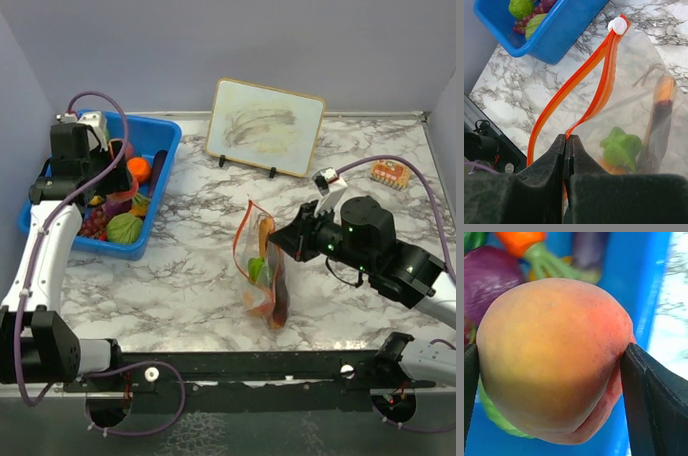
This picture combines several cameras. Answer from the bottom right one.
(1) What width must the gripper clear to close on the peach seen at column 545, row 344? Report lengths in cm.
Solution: 6 cm
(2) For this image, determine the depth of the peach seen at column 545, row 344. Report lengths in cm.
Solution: 12 cm
